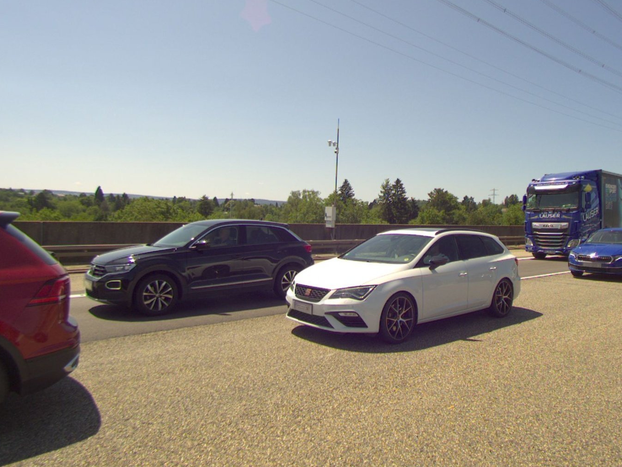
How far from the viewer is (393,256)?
7618mm

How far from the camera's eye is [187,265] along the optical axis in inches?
304

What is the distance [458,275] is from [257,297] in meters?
4.20

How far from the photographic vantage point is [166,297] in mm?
7590

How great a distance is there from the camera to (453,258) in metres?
6.89

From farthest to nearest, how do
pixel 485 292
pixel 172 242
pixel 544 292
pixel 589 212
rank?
pixel 589 212, pixel 544 292, pixel 172 242, pixel 485 292

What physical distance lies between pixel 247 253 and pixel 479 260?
401 centimetres

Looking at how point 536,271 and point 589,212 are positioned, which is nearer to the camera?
point 536,271

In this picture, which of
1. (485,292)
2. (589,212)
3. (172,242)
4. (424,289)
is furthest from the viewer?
(589,212)

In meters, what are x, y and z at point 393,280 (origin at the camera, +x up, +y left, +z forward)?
(-0.57, -1.05, 5.74)

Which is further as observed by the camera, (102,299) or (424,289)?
(102,299)

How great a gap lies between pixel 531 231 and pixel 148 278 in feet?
58.2

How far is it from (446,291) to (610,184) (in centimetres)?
1814

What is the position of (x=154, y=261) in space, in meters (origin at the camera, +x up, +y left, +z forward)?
(-0.43, 2.50, 7.44)

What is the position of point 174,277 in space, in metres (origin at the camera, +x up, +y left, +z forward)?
(-0.71, 2.31, 7.88)

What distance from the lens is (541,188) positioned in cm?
1974

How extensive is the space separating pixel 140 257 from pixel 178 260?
58 centimetres

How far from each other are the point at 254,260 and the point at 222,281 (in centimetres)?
74

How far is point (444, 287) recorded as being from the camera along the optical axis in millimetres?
6300

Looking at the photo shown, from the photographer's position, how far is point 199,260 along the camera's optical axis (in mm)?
7837

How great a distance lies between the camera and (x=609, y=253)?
1226 cm

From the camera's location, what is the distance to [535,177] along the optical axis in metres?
20.2

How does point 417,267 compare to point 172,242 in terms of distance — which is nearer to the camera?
point 417,267
